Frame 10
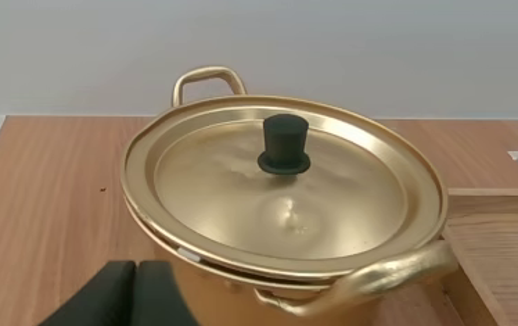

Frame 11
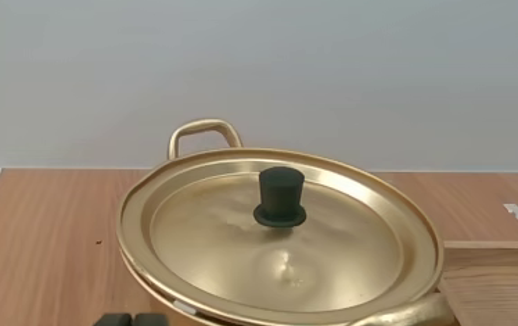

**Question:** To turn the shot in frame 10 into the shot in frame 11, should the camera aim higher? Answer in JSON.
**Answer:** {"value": "yes"}

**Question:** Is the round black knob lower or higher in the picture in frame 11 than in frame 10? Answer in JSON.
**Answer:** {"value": "lower"}

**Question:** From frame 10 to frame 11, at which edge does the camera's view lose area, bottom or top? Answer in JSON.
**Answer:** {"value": "bottom"}

